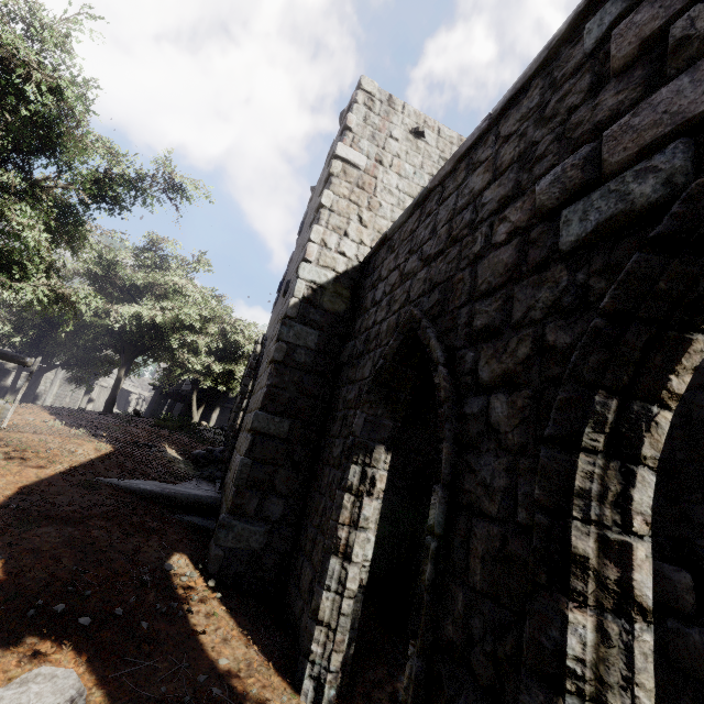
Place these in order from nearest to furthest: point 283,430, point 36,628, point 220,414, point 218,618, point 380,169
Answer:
point 36,628 → point 218,618 → point 283,430 → point 380,169 → point 220,414

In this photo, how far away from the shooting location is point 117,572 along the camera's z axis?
4336 mm

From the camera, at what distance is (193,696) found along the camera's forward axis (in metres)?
3.18

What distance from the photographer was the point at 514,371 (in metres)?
2.33

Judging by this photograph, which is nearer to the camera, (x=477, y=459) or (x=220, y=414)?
(x=477, y=459)

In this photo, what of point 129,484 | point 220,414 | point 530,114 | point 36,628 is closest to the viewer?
point 530,114

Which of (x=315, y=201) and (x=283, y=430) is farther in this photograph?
(x=315, y=201)

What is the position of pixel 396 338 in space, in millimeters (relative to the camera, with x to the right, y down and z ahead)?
(526, -162, 4152)

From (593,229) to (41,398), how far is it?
33437 mm

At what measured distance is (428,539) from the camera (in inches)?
100

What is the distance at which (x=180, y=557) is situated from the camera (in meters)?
5.23

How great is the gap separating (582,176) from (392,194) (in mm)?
6086

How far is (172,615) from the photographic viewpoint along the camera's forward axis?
3.96 meters

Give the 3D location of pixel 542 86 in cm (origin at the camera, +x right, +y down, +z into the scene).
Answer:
(167, -232, 307)

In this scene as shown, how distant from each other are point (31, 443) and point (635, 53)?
9.80 m

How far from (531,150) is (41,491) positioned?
7944 millimetres

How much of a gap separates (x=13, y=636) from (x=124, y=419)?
12778 millimetres

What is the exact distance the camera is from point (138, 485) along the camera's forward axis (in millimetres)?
6855

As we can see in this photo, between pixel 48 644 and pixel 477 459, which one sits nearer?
pixel 477 459

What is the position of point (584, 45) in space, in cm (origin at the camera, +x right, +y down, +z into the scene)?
(175, -231, 265)

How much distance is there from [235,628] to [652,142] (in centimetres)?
594

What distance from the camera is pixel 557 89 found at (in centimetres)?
287

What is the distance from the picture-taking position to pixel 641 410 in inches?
65.6
